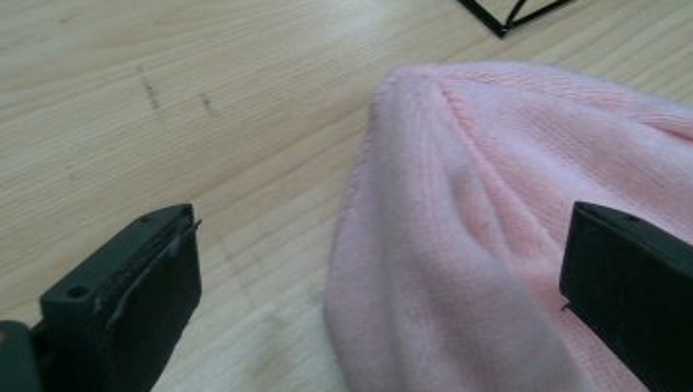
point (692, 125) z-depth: 16.1 cm
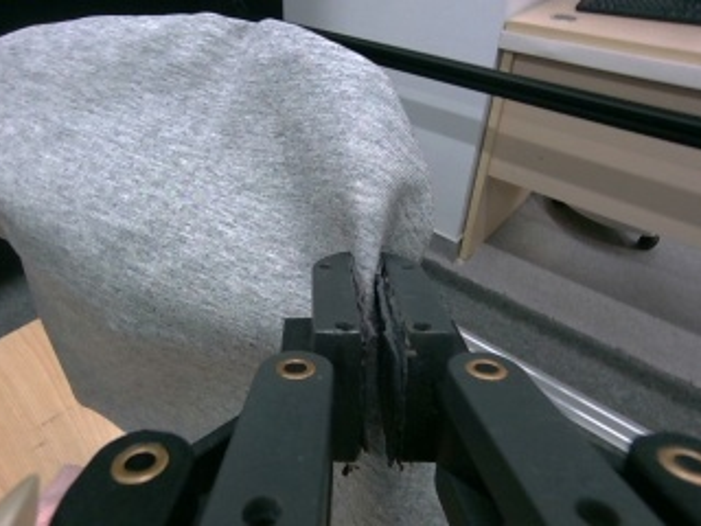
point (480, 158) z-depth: 137.3 cm
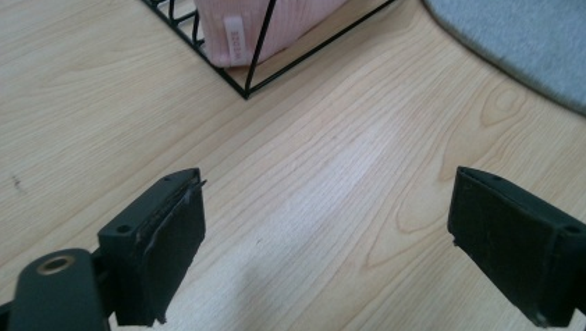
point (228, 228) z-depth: 16.6 cm
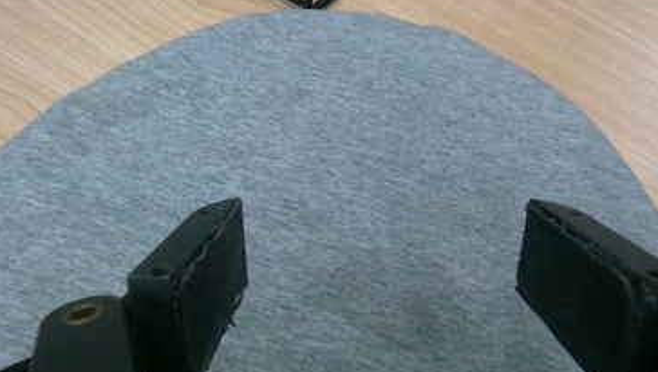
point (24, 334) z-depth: 11.7 cm
